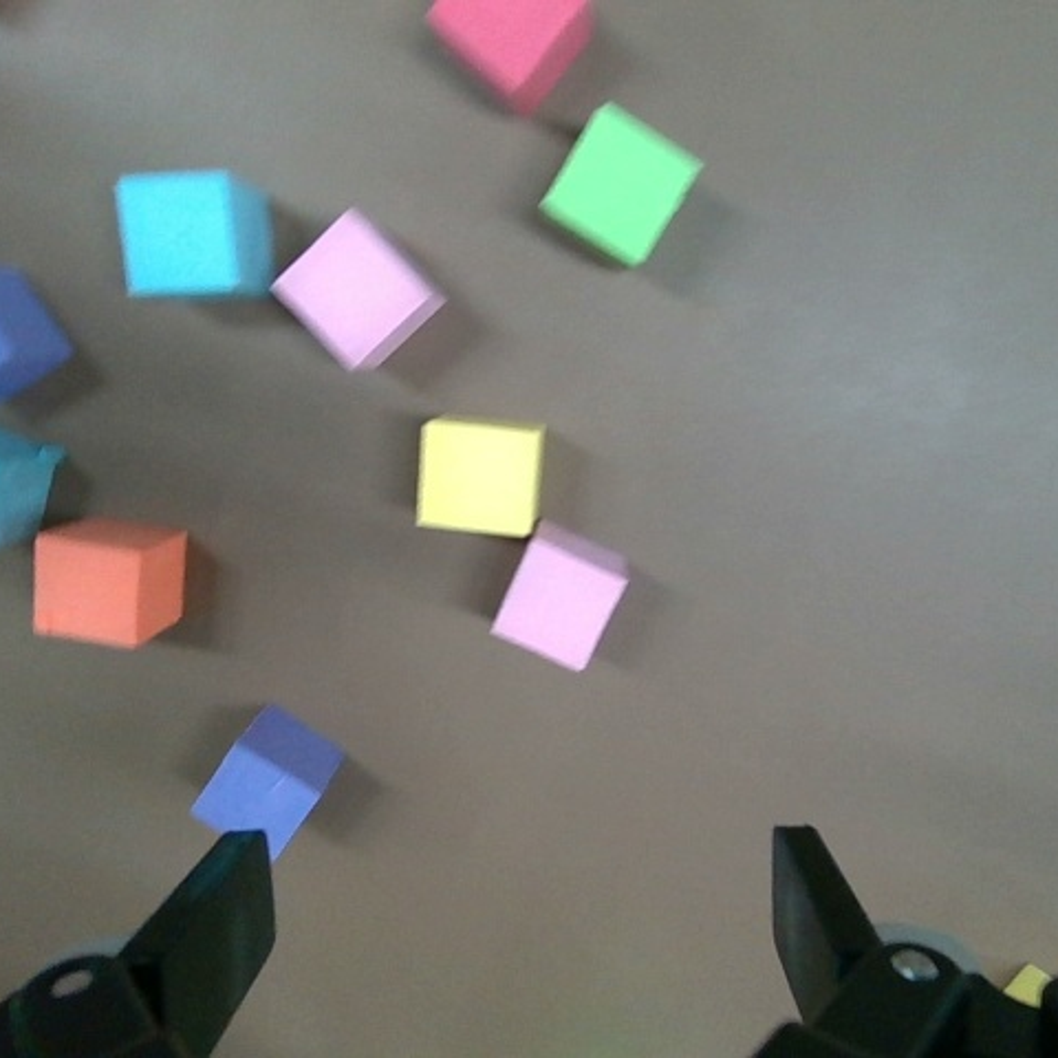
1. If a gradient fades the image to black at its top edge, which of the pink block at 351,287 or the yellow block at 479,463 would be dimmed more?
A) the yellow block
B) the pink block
B
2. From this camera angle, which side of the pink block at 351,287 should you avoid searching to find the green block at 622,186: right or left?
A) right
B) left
B
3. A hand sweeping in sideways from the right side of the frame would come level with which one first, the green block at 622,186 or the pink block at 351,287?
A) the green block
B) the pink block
A
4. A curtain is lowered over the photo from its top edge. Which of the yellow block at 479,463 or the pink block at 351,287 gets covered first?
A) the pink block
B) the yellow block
A
